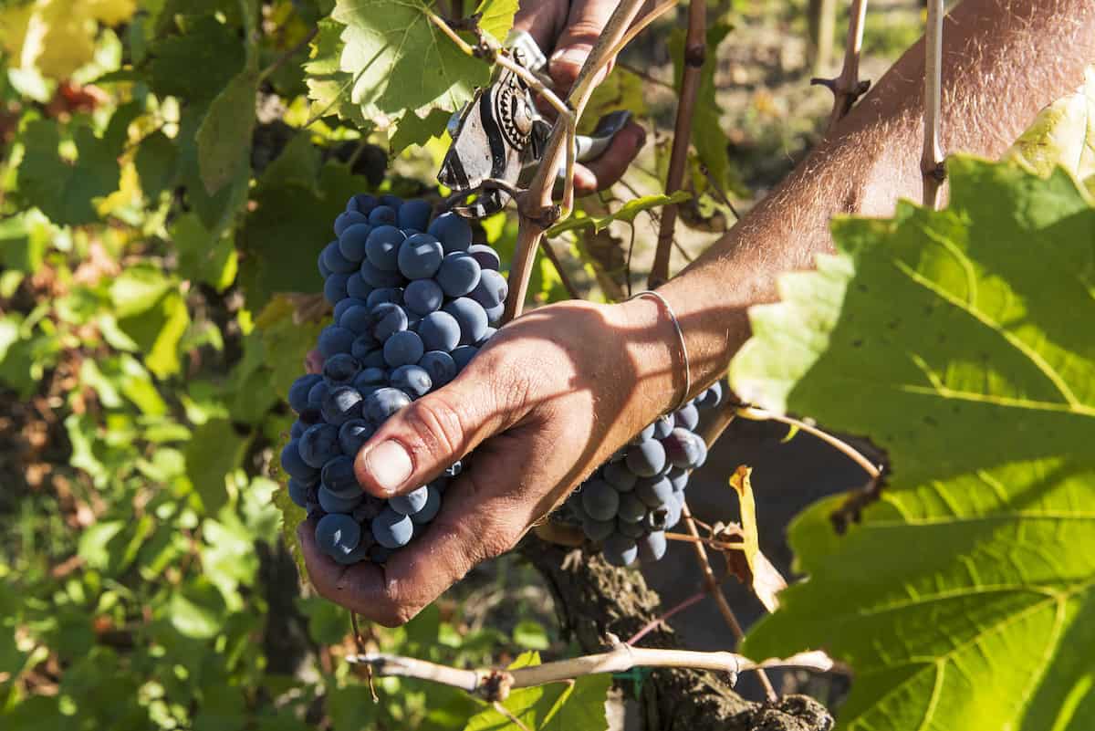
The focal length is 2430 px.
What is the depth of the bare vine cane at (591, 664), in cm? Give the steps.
Opposite edges: (376, 673), (824, 655)
Real size ≈ 17.7 cm
Apparent size = √((824 - 376)² + (673 - 655)²) = 448 px
Distance = focal length × real size / apparent size = 2430 × 17.7 / 448 = 96.0 cm
